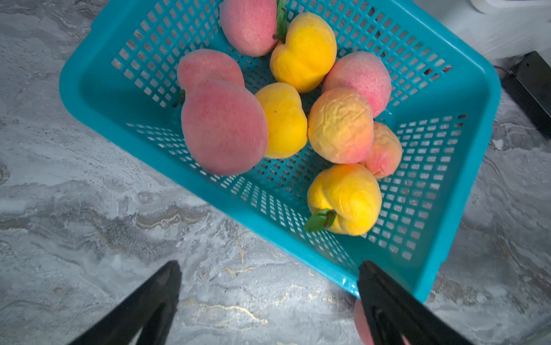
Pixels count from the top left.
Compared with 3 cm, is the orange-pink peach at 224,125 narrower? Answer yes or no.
No
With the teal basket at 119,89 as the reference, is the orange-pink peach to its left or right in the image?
Right
